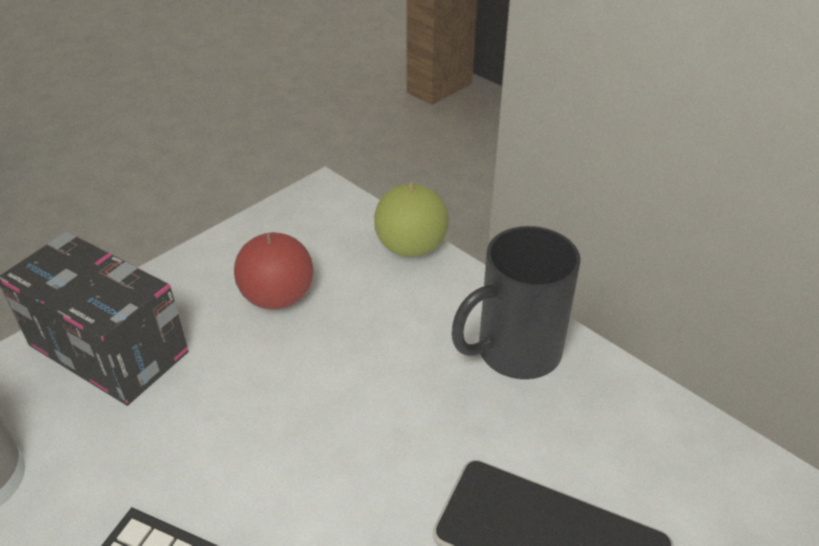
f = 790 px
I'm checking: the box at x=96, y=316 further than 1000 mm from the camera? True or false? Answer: false
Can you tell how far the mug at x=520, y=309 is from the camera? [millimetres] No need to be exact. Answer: 610
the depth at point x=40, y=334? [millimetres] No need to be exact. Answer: 658
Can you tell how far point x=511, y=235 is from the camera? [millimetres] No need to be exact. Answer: 645
